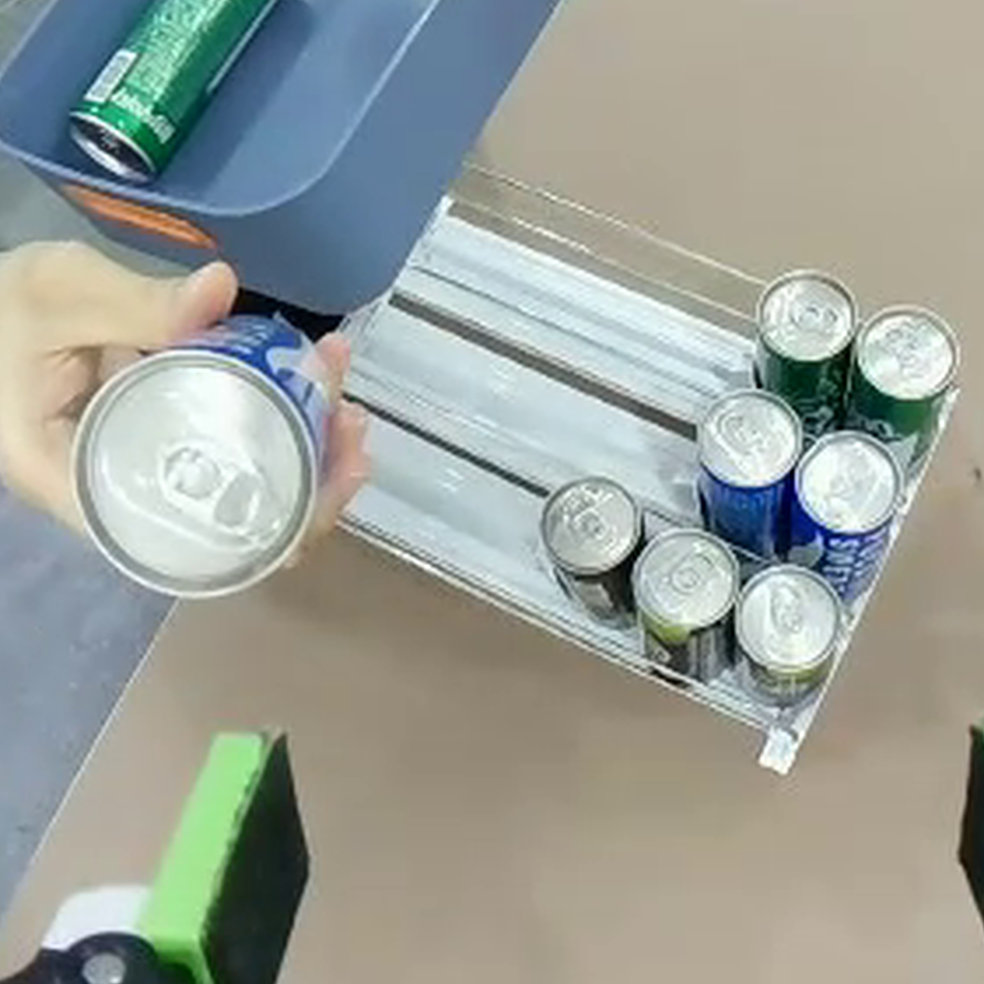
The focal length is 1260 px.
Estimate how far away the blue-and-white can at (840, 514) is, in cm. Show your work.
True size ≈ 4.9 cm
Opposite edges: (791, 503), (890, 526)
Size in the image = √((890 - 791)² + (526 - 503)²) = 102 px
Depth = focal length × true size / size in the image = 1260 × 4.9 / 102 = 60.5 cm
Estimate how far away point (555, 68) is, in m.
0.896
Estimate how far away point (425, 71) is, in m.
0.500
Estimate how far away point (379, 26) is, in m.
0.609
